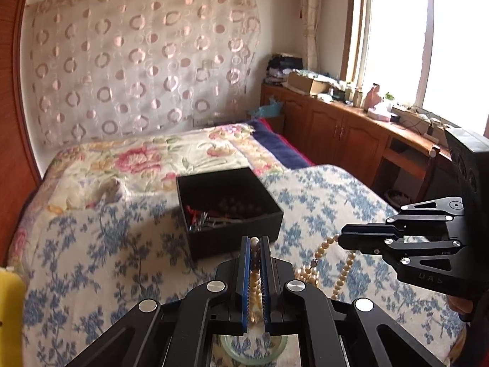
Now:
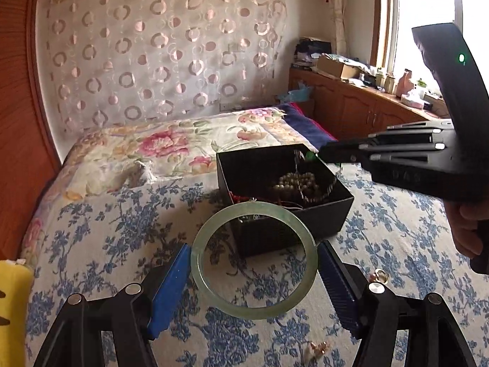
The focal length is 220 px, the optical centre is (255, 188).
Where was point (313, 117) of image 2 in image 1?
[283, 131]
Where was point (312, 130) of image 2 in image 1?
[278, 146]
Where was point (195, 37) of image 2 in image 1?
[171, 54]
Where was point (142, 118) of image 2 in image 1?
[118, 133]
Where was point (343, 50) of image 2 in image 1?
[314, 65]
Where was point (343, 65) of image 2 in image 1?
[312, 80]
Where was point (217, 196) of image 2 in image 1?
[177, 212]
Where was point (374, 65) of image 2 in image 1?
[343, 79]
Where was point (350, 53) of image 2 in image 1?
[321, 68]
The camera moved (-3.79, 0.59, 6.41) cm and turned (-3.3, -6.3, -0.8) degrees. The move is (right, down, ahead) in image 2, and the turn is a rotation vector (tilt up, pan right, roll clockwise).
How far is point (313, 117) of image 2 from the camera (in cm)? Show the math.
Match in image 1: (283, 131)
Lens distortion: too large to triangulate
Depth ≈ 193.5 cm
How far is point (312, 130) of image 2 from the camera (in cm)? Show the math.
Match in image 1: (278, 146)
Lens distortion: small
Corrected for the turn = (278, 146) rotated by (3.3, 6.3, 0.8) degrees = (304, 132)
Disparity in x = 304 - 312 = -8 px, too small to triangulate
Depth ≈ 120.3 cm
